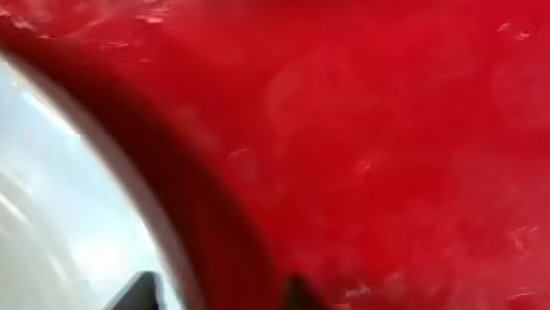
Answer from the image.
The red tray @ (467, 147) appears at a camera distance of 9cm.
